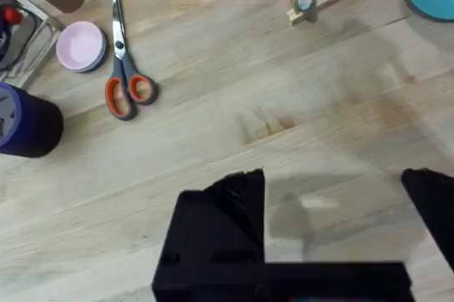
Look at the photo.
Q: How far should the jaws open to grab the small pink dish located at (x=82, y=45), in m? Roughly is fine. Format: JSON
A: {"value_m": 0.09}
